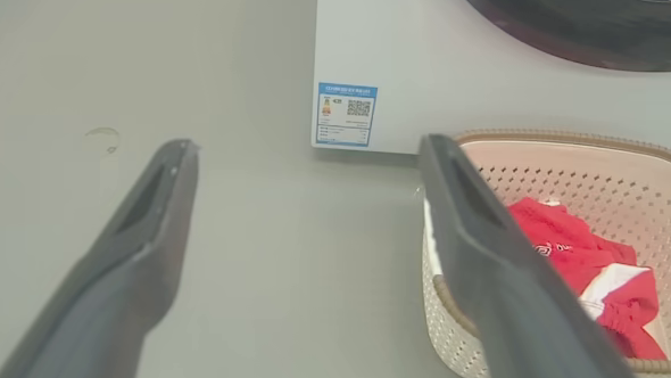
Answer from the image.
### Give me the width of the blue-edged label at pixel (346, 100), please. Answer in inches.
That'd be about 2.6 inches.

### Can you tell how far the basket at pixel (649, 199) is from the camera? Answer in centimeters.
Estimated at 60.6 centimeters.

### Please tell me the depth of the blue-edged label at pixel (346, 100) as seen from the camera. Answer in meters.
The camera is 0.650 meters from the blue-edged label at pixel (346, 100).

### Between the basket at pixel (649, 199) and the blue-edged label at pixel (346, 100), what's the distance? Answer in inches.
Around 13.8 inches, point to point.

